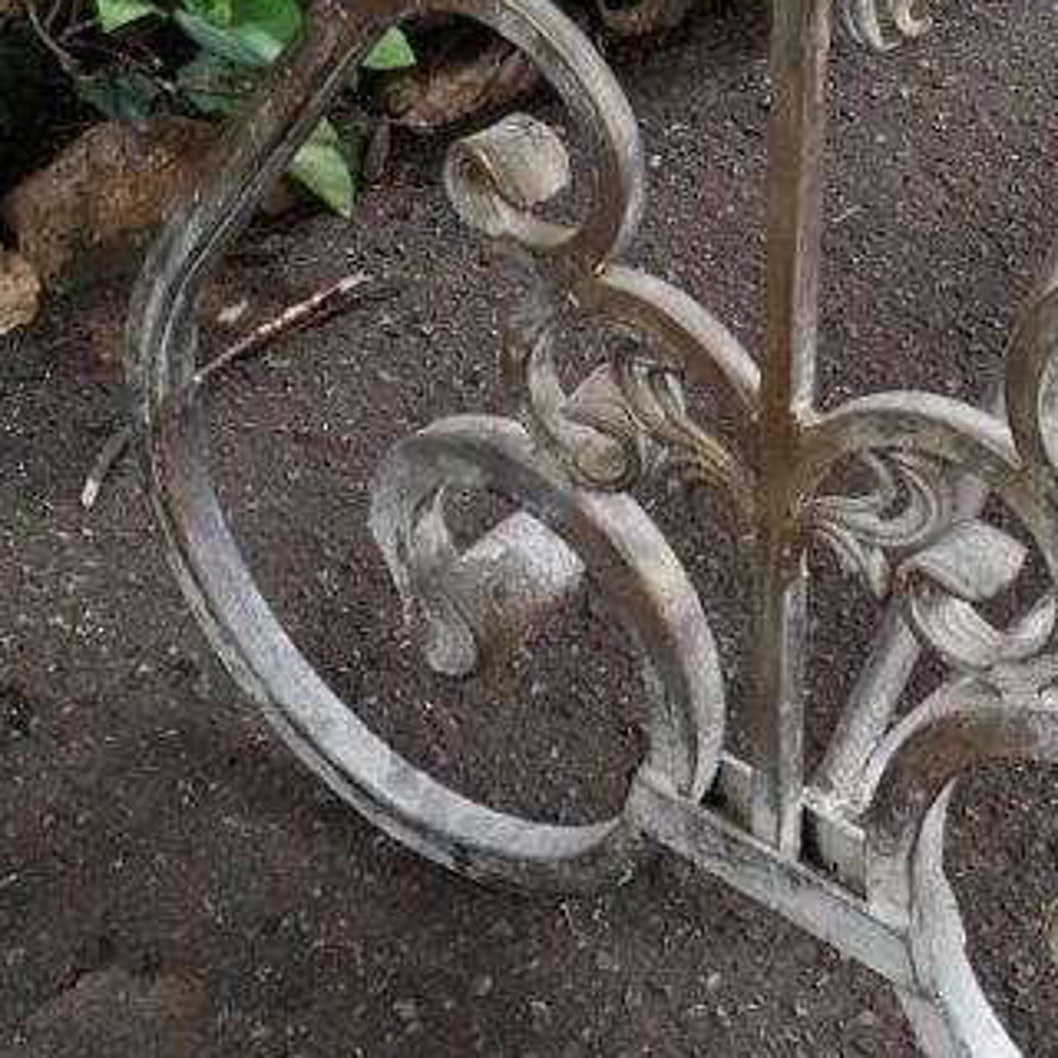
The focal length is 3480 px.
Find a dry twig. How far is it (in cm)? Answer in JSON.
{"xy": [236, 355], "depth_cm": 159.2}
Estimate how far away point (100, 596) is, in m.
1.444
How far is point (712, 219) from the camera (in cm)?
172.9
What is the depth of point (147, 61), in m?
1.638
